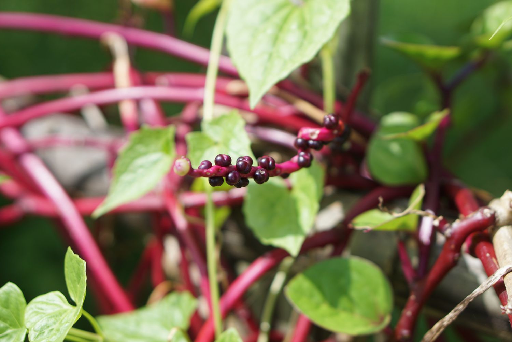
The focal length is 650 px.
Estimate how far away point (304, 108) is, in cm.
36.8
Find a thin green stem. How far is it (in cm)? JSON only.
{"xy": [212, 260], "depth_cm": 30.4}
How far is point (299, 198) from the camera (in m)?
0.294
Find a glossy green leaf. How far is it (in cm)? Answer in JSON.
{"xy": [343, 295], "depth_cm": 28.2}
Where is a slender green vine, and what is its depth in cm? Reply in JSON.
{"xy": [328, 77], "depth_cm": 35.8}
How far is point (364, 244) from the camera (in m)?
0.326
